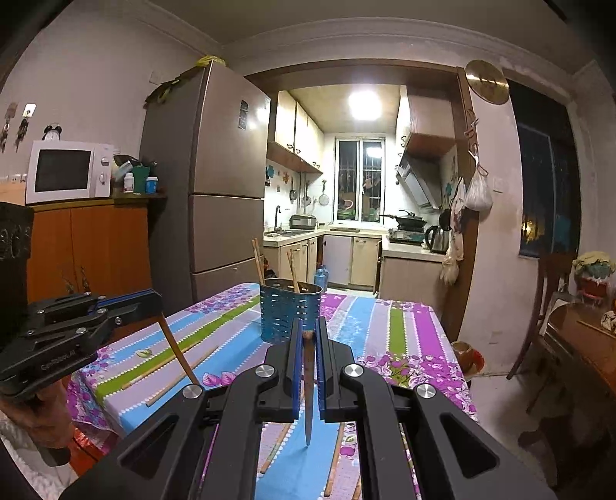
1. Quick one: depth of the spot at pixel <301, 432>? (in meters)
From the viewpoint of this photo, the spot at pixel <301, 432> is 0.278 meters away.
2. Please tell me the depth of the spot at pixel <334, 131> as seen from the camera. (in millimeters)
The spot at pixel <334, 131> appears at a camera distance of 3255 millimeters.
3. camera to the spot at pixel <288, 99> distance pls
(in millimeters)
From where the picture was taken, the spot at pixel <288, 99> is about 2015 millimeters away.
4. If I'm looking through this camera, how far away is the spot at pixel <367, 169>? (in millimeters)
The distance between the lens and the spot at pixel <367, 169> is 3442 millimeters.
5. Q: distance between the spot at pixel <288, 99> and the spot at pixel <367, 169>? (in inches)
The real-world distance between the spot at pixel <288, 99> and the spot at pixel <367, 169> is approximately 72.4 inches.
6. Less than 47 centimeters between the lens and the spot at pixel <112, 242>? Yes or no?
No
